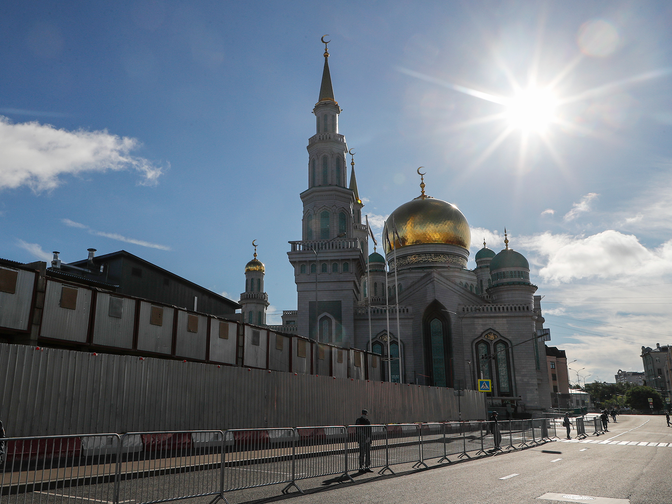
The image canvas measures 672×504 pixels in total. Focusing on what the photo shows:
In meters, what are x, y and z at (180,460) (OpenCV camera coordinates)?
(-2.62, 3.52, 8.63)

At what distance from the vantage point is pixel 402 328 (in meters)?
48.5

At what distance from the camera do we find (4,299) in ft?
49.7

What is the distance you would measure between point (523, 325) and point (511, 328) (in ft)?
3.81

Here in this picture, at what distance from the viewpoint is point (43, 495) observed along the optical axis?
7.28m

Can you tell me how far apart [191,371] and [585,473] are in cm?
1085

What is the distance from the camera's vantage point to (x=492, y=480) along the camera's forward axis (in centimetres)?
1107

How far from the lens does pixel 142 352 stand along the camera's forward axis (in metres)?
18.8

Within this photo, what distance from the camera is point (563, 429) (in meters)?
37.3

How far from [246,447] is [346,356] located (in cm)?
2101

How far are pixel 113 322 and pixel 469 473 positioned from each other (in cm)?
1269

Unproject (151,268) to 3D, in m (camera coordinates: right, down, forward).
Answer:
(-12.00, 1.07, 33.24)

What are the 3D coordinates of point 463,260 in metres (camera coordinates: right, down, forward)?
(14.77, 1.03, 59.11)

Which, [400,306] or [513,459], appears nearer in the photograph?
[513,459]

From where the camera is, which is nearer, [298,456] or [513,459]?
[298,456]

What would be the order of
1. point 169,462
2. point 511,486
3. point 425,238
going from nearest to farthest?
point 169,462
point 511,486
point 425,238

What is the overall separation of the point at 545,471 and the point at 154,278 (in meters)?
27.1

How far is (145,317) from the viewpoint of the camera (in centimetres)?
1888

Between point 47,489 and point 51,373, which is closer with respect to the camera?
point 47,489

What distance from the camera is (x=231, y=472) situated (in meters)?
9.32

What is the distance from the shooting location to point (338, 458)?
12023 mm

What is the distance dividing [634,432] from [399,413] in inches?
746

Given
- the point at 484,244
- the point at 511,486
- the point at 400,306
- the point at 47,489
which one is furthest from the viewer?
the point at 484,244
